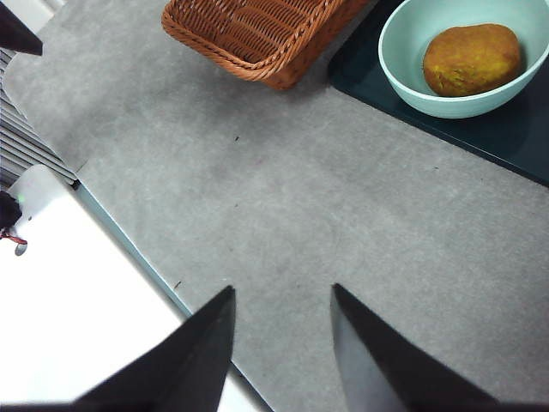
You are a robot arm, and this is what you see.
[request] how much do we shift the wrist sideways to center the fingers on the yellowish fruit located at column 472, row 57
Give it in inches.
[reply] Right: 5.5 inches.
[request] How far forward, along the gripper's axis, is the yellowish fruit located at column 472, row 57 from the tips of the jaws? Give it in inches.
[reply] About 8.0 inches.
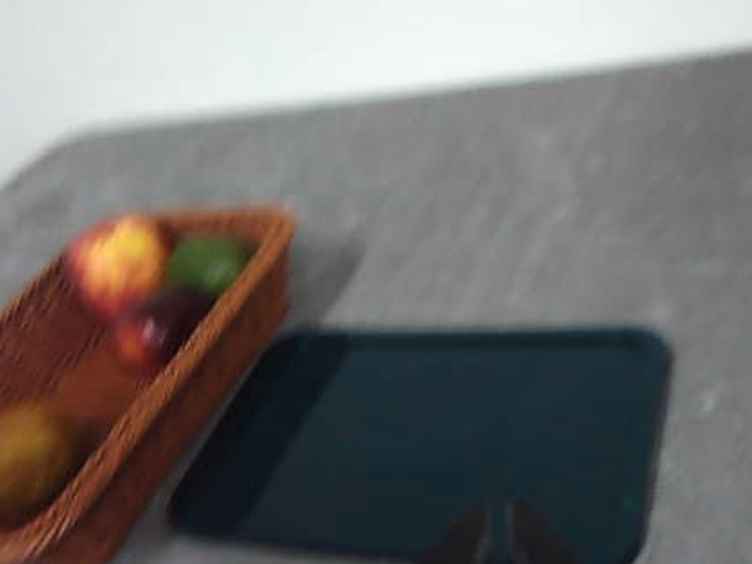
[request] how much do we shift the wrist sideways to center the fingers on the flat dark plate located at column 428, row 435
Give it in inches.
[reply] Left: 1.5 inches.
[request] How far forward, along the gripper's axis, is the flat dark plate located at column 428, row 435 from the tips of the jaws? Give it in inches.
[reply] About 11.7 inches.
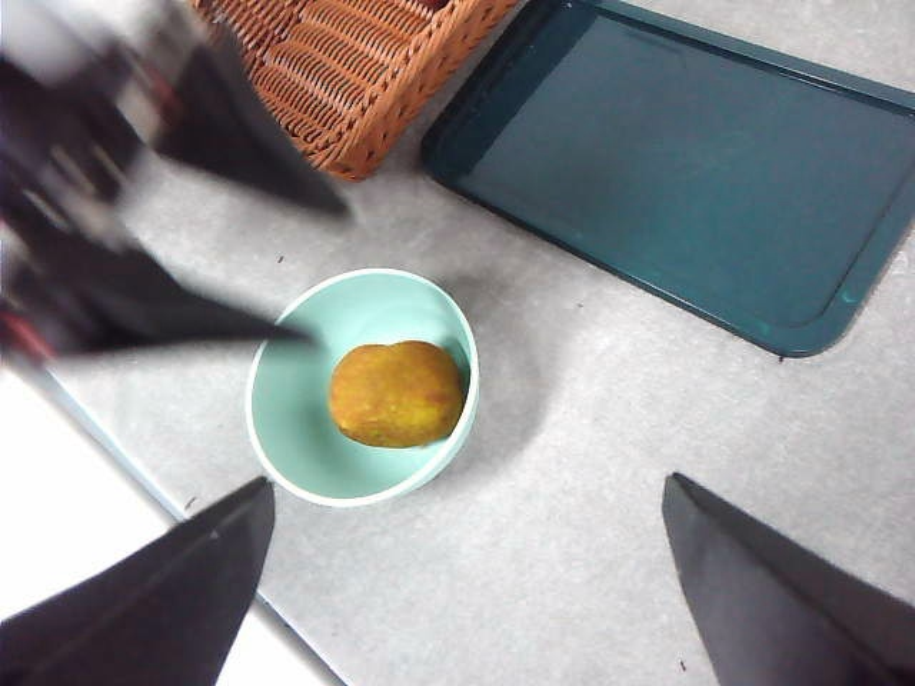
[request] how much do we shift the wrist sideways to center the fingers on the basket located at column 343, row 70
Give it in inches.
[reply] Left: 3.4 inches.
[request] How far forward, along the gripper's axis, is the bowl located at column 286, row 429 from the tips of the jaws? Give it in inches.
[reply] About 7.0 inches.
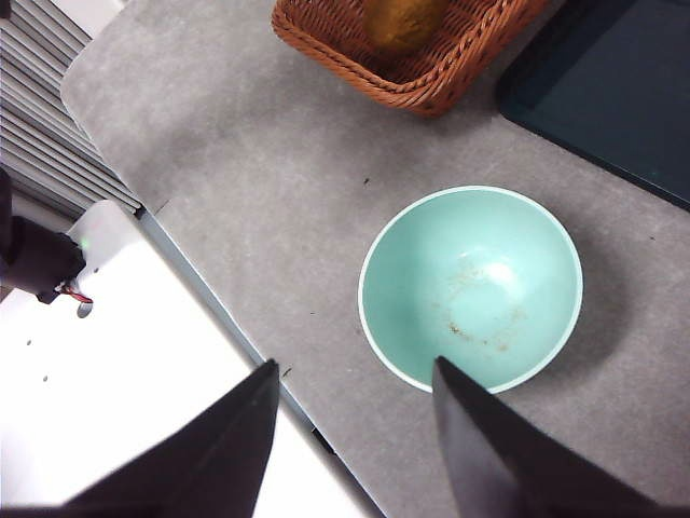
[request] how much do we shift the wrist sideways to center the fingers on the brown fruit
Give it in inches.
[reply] Right: 1.4 inches.
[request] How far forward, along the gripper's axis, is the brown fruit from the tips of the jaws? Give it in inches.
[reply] About 11.9 inches.
